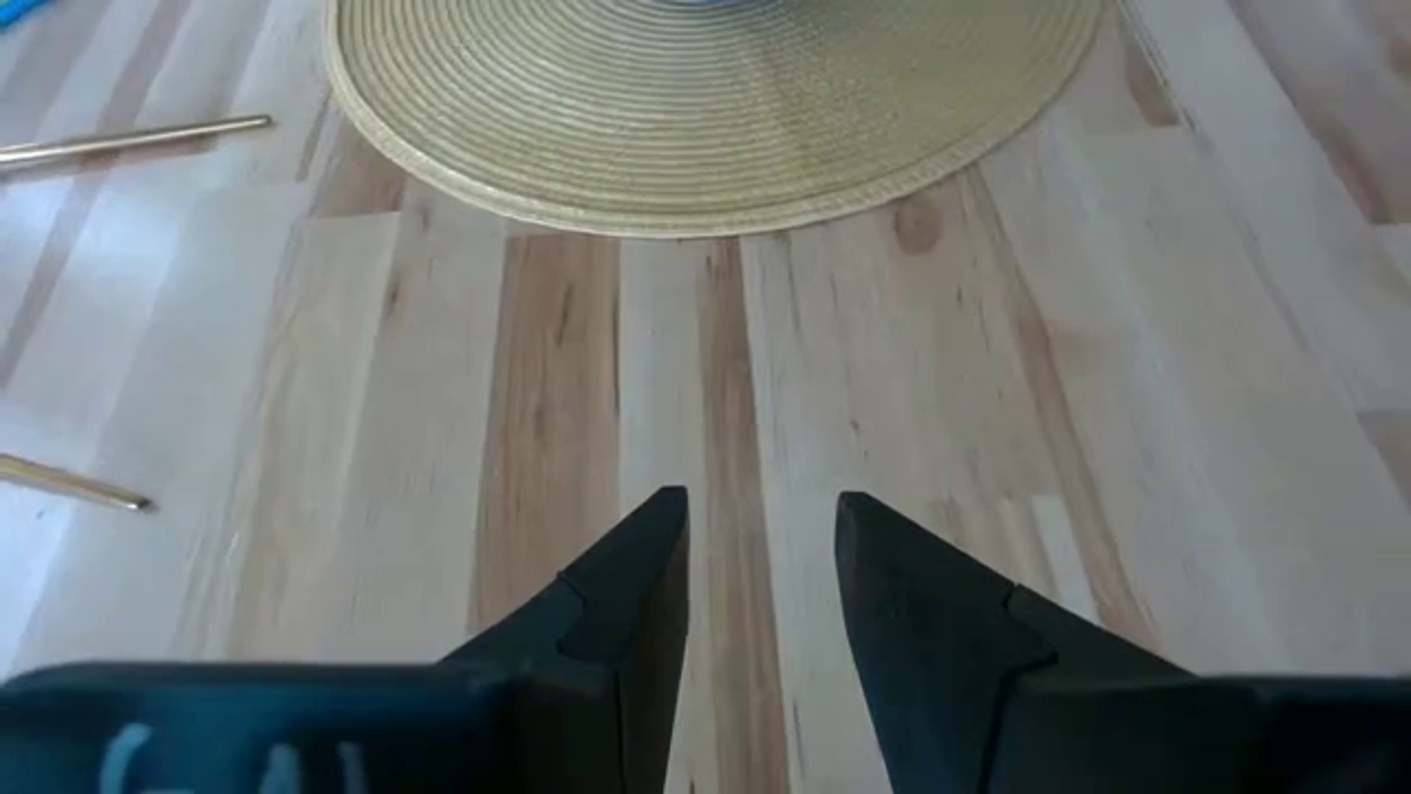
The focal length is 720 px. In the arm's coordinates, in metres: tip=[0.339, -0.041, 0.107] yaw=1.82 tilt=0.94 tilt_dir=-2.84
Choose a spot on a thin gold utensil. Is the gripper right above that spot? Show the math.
Thin gold utensil: pixel (84, 486)
Going straight down, the gripper lands at: (775, 683)
Error right in the image ≈ -0.226 m
Error up in the image ≈ 0.063 m
Image right, in the arm's axes = (cos(yaw), sin(yaw)) = (cos(1.82), sin(1.82)) = (-0.247, 0.969)
Image up, in the arm's axes = (-sin(yaw), cos(yaw)) = (-0.969, -0.247)
Move = error right × image right + error up × image up = -0.226 × (-0.247, 0.969) + 0.063 × (-0.969, -0.247) = (-0.005, -0.235) m
Goal = tip + move = (0.339, -0.041) + (-0.005, -0.235) = (0.334, -0.276) m
Distance to move = √((-0.005)² + (-0.235)²) = 0.235 m
Lined up (within 0.02 m)? 0.235 ≥ 0.02, so no
